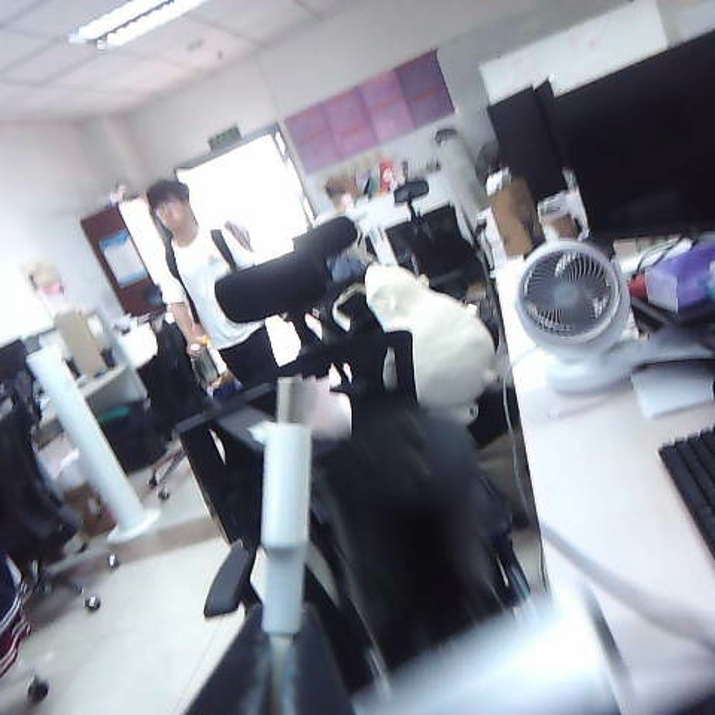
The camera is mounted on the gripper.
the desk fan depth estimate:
140 centimetres.
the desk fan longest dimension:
32 centimetres.
